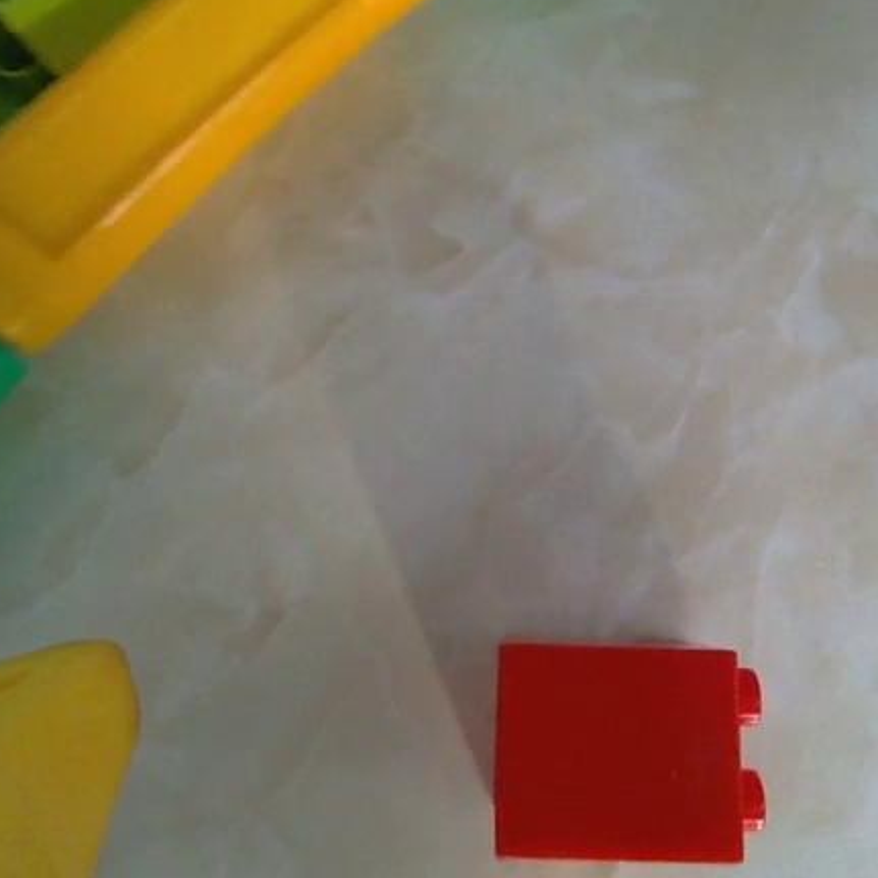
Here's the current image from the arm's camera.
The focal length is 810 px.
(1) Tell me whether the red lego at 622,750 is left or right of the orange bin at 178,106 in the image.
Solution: Right.
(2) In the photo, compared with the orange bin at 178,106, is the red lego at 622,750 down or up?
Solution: Down.
